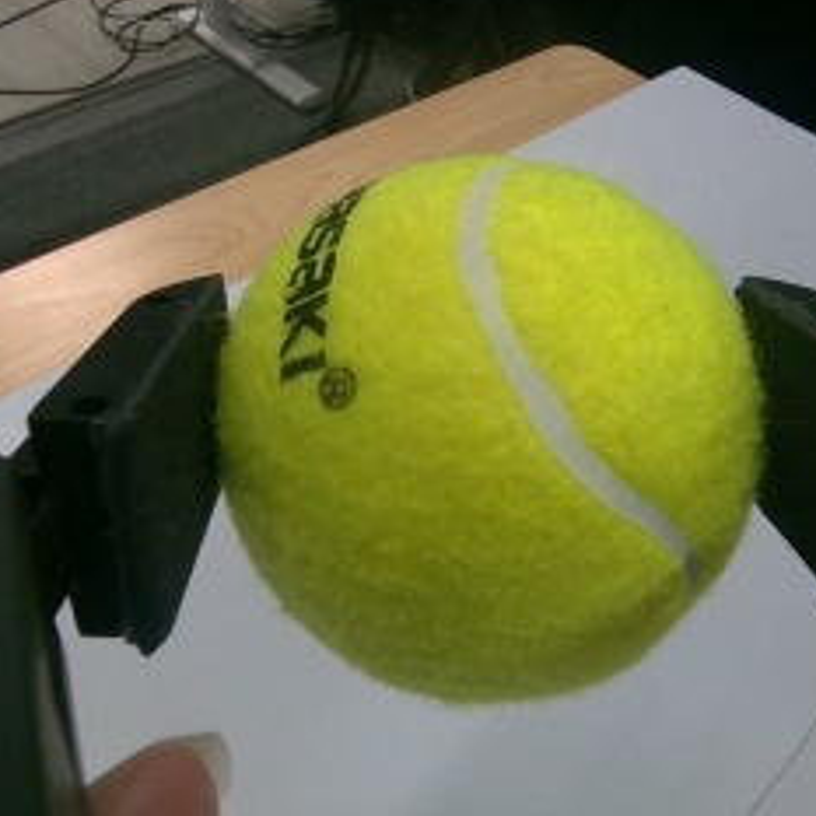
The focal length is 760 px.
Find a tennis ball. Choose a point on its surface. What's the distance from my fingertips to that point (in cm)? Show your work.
Where the fingertips would meet: at (464, 363), depth ~ 10.8 cm
Tennis ball: at (488, 386), depth ~ 6.3 cm
Ahead = object depth - fingertip depth = 6.3 - 10.8 = -4.5 cm
Right of the fingertips ~ 0.0 cm
Down from the fingertips ~ 0.4 cm
Distance = sqrt(ahead**2 + right**2 + down**2) = sqrt((-4.5)**2 + 0.0**2 + 0.4**2) = 4.5 cm
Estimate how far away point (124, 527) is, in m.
0.074
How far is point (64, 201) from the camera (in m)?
1.520
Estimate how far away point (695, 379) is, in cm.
6.9
